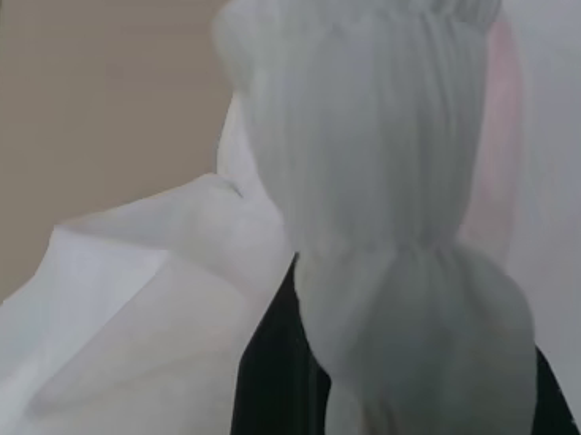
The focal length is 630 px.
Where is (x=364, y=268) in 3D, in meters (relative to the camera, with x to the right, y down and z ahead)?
(0.007, 0.005, 0.060)

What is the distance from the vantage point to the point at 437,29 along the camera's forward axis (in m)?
0.059

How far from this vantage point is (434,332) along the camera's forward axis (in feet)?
0.195

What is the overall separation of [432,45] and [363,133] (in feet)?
0.035

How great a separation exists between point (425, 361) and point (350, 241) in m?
0.013

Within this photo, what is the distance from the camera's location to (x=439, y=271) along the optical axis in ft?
0.200

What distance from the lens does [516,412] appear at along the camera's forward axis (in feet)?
0.204

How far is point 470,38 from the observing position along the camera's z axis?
62 mm

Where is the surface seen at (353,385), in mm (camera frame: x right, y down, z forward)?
(6, 16, 60)

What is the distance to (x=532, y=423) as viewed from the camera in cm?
6.5

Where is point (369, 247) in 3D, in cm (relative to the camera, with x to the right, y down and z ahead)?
(0.8, 0.3, 6.1)

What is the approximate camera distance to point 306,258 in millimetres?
64

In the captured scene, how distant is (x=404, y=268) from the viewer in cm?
6.0

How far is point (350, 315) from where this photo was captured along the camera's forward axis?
0.196 ft
